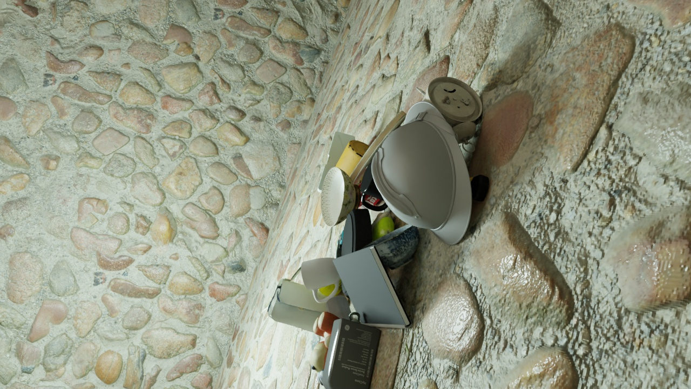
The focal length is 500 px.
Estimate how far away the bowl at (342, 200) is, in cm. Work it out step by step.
Edges: (335, 166), (338, 224)
Actual span ≈ 13.9 cm
Span in the image = sqrt((338 - 335)^2 + (224 - 166)^2) = 58 px
Distance = focal length * actual span / span in the image = 500 * 13.9 / 58 = 119.8 cm
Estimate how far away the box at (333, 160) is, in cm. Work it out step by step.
Edges: (352, 135), (318, 189)
Actual span ≈ 18.9 cm
Span in the image = sqrt((352 - 318)^2 + (189 - 135)^2) = 64 px
Distance = focal length * actual span / span in the image = 500 * 18.9 / 64 = 147.7 cm
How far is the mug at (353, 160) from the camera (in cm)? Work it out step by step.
Edges: (360, 141), (342, 171)
Actual span ≈ 9.5 cm
Span in the image = sqrt((360 - 342)^2 + (171 - 141)^2) = 35 px
Distance = focal length * actual span / span in the image = 500 * 9.5 / 35 = 135.7 cm
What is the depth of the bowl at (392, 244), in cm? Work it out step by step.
Edges: (365, 248), (418, 230)
Actual span ≈ 10.4 cm
Span in the image = sqrt((418 - 365)^2 + (248 - 230)^2) = 56 px
Distance = focal length * actual span / span in the image = 500 * 10.4 / 56 = 92.9 cm
